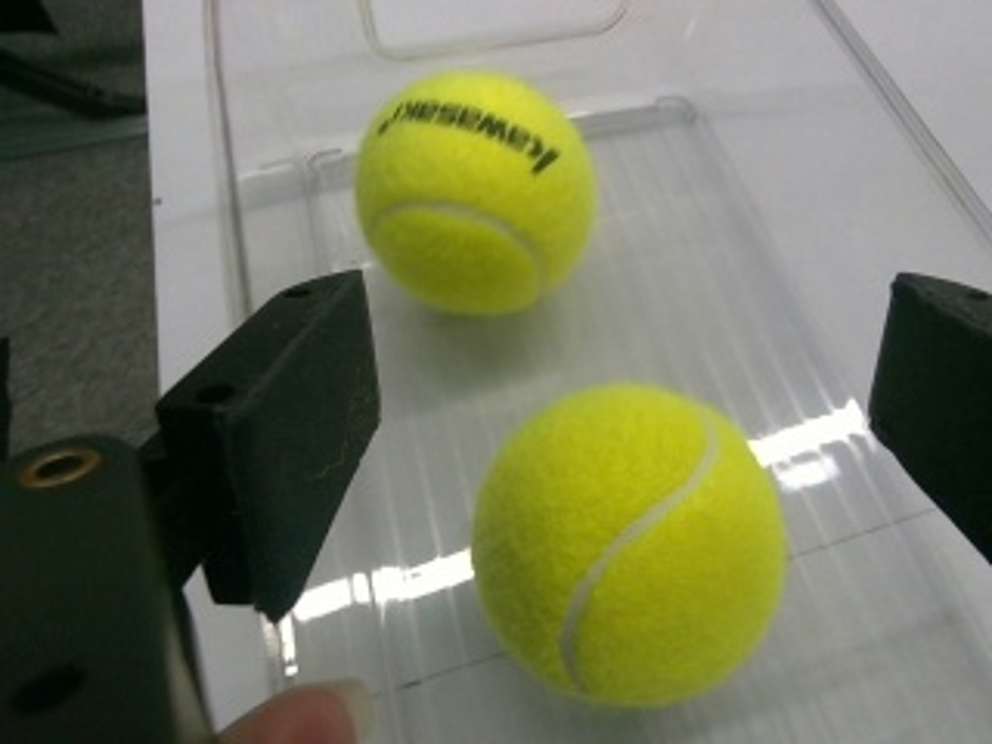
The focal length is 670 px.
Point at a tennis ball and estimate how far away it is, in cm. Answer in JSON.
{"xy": [624, 519], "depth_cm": 12.0}
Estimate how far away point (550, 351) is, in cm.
19.8
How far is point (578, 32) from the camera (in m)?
0.285
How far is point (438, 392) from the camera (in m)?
0.188
